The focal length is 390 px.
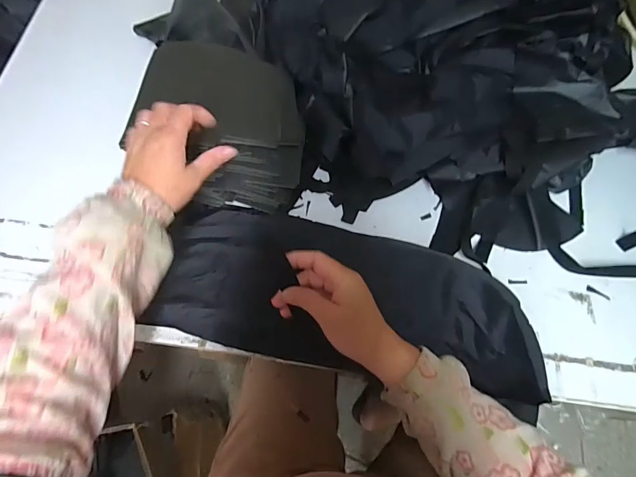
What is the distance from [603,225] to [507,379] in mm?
296

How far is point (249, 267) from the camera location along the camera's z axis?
0.579 metres

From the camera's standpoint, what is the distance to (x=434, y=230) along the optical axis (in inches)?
23.57

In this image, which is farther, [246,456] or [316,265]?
[246,456]

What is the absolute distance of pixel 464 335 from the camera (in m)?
0.510

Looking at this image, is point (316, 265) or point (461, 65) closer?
point (316, 265)

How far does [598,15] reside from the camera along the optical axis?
0.575m

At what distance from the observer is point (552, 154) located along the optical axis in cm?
56.8

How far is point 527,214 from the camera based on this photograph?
596 mm

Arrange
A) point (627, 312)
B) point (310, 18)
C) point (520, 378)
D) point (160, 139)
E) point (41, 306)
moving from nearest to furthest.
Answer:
1. point (41, 306)
2. point (160, 139)
3. point (520, 378)
4. point (627, 312)
5. point (310, 18)

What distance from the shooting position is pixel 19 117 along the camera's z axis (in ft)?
2.011

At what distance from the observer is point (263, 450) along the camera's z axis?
1.716 ft

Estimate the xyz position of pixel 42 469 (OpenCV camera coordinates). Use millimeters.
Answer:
(-189, 159, 269)

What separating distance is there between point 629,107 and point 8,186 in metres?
0.952

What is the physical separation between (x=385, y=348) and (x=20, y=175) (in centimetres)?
60.9

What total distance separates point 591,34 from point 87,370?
2.455 ft

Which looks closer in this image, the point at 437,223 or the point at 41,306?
the point at 41,306

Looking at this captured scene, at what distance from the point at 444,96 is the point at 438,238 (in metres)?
0.225

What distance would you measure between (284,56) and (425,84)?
226mm

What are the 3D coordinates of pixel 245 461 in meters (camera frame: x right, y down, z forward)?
(-0.095, 0.291, 0.512)

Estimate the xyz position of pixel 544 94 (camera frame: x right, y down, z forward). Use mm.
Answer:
(346, -220, 596)

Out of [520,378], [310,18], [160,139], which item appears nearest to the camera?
[160,139]

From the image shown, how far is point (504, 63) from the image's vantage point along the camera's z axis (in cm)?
59.2
